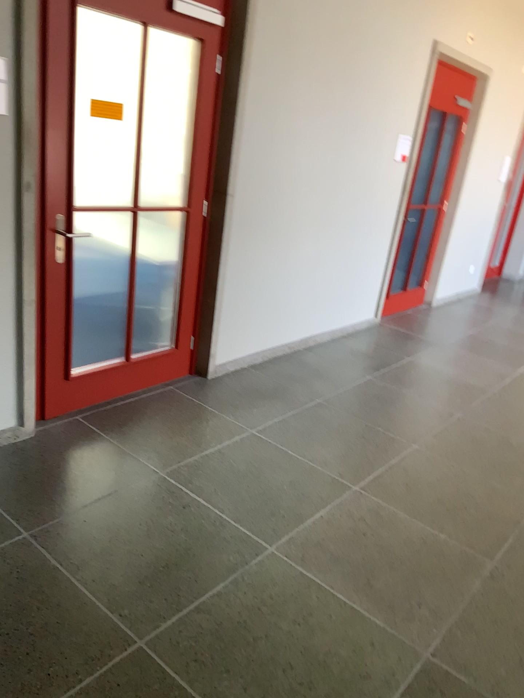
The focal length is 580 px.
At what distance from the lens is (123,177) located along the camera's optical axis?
2941 millimetres

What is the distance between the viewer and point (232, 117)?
3369 mm

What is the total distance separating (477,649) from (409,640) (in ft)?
0.80

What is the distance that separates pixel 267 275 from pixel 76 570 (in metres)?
2.48

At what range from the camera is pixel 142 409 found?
3.33 m

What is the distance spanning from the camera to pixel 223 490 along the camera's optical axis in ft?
8.83

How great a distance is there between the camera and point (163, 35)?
291 cm

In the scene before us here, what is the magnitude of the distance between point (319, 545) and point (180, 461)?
2.73ft

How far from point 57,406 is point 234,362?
4.51 ft

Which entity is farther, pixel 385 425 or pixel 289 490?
pixel 385 425

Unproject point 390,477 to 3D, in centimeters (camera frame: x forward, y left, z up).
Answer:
(301, -67, -71)

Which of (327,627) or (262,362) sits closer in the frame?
(327,627)

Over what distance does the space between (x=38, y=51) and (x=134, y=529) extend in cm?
200

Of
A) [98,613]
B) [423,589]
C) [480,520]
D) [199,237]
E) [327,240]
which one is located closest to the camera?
[98,613]

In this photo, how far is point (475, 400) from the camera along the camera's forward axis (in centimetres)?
412

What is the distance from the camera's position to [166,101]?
10.1 ft

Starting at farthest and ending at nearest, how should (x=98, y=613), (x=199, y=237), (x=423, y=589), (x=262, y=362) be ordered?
1. (x=262, y=362)
2. (x=199, y=237)
3. (x=423, y=589)
4. (x=98, y=613)

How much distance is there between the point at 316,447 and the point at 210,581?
1.19 m

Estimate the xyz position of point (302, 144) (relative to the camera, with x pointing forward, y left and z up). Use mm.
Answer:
(3945, -286, 1342)

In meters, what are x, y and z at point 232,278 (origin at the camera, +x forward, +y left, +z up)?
(3.81, 0.19, 0.42)

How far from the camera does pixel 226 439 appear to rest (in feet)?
10.3

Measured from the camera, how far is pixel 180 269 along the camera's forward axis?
139 inches
